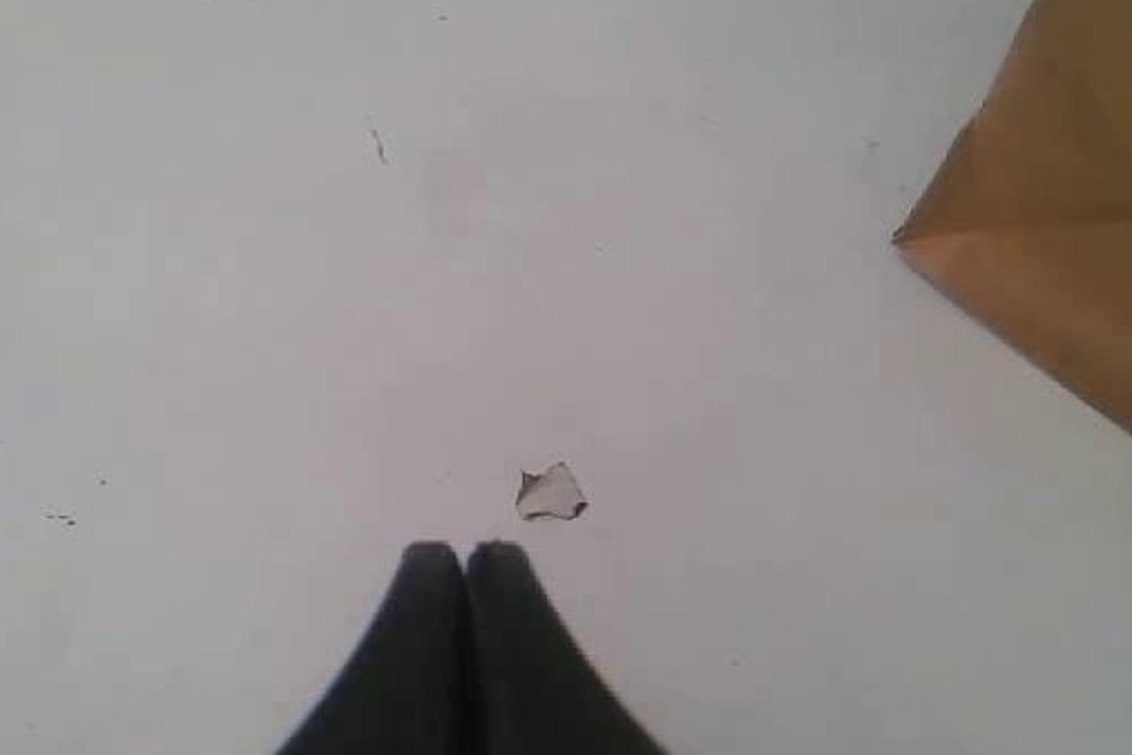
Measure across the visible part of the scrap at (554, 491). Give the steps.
True size ≈ 1.9 cm
Edges: (519, 491), (583, 491)
Size in the image = 583 - 519 = 64 px
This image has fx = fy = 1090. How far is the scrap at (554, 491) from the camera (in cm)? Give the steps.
Depth = focal length · true size / size in the image = 1090 · 1.9 / 64 = 32.4 cm
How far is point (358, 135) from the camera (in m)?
0.487
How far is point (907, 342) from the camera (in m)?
0.373
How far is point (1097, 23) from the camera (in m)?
0.316
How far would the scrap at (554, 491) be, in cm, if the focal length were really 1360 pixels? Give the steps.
Depth = focal length · true size / size in the image = 1360 · 1.9 / 64 = 40.4 cm
